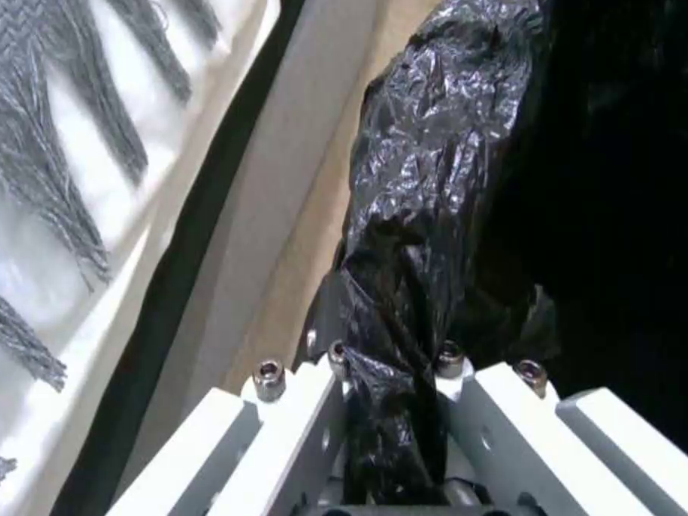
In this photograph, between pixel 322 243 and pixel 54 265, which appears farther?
pixel 322 243

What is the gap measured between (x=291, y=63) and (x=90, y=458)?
47.7 centimetres

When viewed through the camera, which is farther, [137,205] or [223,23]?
[223,23]

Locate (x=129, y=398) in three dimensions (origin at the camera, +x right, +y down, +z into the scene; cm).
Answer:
(-20.1, 9.8, 34.3)

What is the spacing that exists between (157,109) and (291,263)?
0.36m

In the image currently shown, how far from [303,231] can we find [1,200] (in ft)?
1.55

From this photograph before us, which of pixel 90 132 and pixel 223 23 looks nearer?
pixel 90 132

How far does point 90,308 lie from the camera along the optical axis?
25.2 centimetres

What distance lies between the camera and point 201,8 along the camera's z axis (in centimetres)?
32.9

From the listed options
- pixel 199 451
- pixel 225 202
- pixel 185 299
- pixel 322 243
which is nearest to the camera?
pixel 199 451

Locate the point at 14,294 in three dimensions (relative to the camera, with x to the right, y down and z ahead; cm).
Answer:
(-19.1, 1.6, 21.3)

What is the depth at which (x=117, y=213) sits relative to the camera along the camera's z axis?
0.27 meters

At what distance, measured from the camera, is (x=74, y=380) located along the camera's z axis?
0.24 metres

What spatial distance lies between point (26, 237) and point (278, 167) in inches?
16.08

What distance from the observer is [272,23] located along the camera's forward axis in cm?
45.1

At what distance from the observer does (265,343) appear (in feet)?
1.94

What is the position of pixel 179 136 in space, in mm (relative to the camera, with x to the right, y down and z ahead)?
(-145, -80, 323)

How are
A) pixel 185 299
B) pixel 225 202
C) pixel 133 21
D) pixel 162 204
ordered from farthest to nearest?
pixel 225 202
pixel 185 299
pixel 162 204
pixel 133 21

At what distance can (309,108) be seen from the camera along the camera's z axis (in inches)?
25.83

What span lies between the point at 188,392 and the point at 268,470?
50.2 centimetres

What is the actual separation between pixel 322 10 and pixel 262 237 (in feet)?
1.06

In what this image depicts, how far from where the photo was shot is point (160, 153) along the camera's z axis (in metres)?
0.31

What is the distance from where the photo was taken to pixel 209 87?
35.1cm
